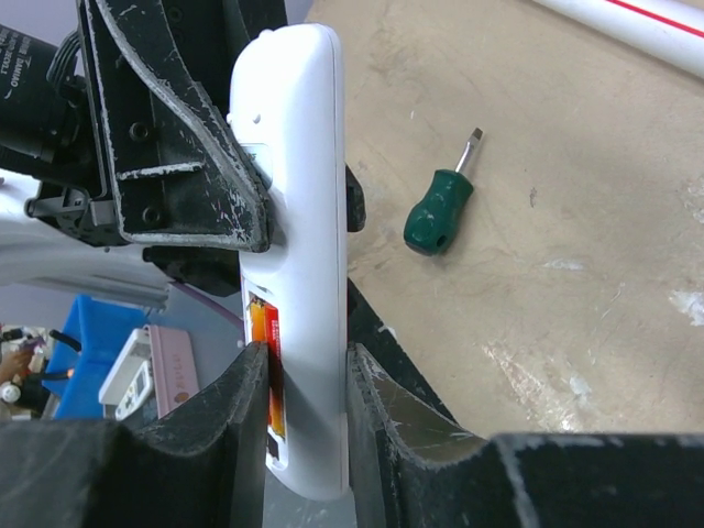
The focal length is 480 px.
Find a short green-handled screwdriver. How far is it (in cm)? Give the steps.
Pixel: (432, 224)
Opposite edges: (418, 252), (480, 129)
Size in pixels = sqrt((480 - 418)**2 + (252 - 129)**2) = 138 px
True size ~ 10.0 cm
Distance from the camera = focal length * true size / size in pixels = 480 * 10.0 / 138 = 34.8 cm
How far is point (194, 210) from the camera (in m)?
0.15
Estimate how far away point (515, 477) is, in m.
0.03
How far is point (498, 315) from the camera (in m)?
0.30
